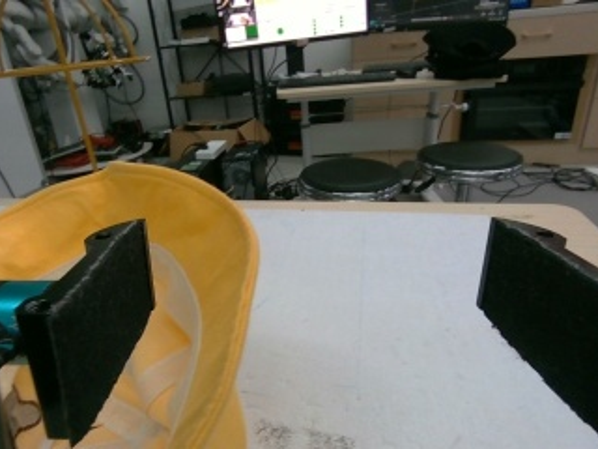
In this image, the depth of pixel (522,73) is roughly 241 cm.
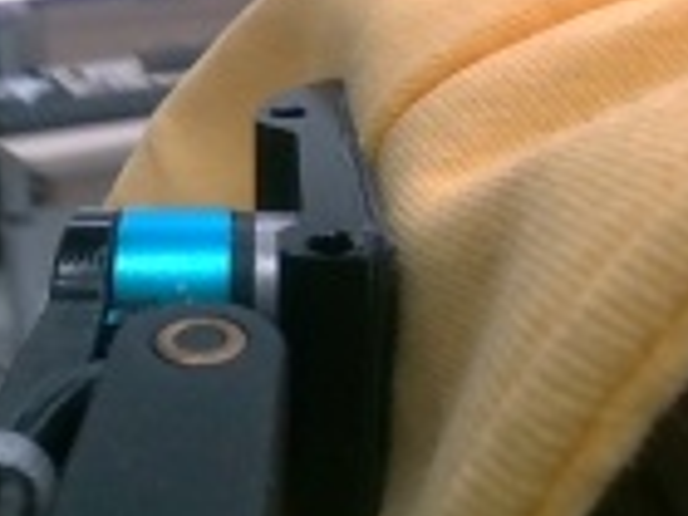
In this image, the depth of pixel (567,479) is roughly 7 cm.
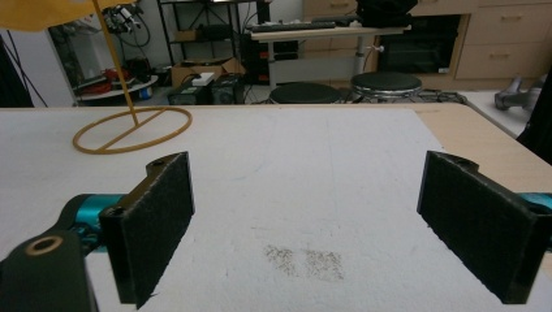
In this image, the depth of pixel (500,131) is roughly 38 cm.
